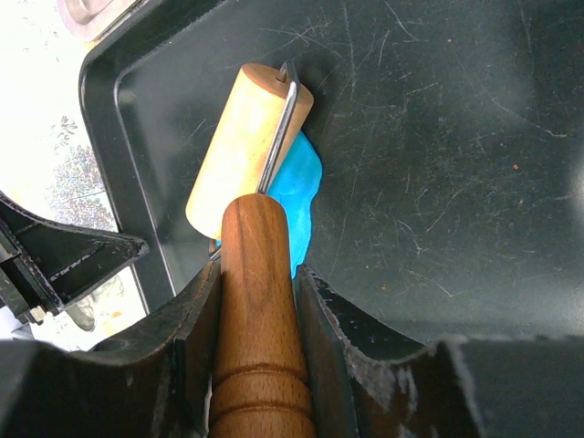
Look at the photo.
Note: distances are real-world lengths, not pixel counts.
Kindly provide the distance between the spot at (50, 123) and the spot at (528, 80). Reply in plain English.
It comes to 38.8 cm.

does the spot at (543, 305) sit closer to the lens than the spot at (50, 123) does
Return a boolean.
True

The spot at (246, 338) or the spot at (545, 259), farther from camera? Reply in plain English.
That would be the spot at (545, 259).

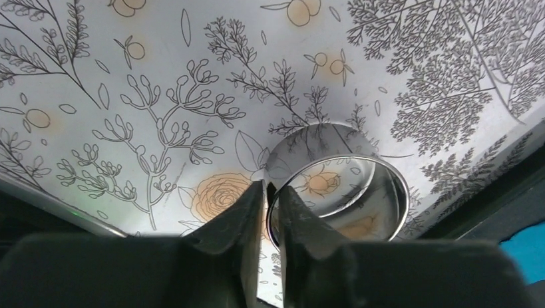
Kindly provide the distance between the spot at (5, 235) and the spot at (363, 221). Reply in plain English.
It comes to 18.7 cm.

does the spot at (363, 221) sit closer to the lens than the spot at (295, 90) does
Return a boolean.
False

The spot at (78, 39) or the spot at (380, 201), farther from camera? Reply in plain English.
That would be the spot at (380, 201).

